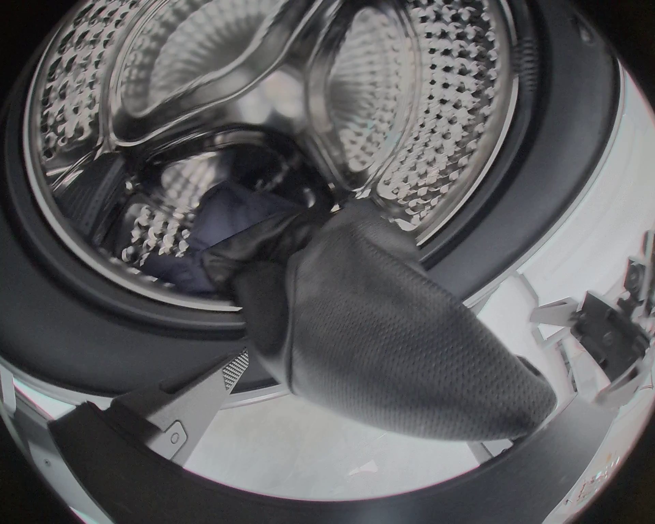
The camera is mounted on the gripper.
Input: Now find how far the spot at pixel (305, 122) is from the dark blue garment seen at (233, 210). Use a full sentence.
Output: Going straight from the dark blue garment seen at (233, 210) to the spot at pixel (305, 122) covers 6.6 inches.
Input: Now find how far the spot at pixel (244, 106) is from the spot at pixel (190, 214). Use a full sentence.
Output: Going straight from the spot at pixel (190, 214) to the spot at pixel (244, 106) covers 7.9 inches.
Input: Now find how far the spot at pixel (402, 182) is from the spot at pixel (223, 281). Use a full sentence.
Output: Going straight from the spot at pixel (223, 281) to the spot at pixel (402, 182) covers 13.4 inches.
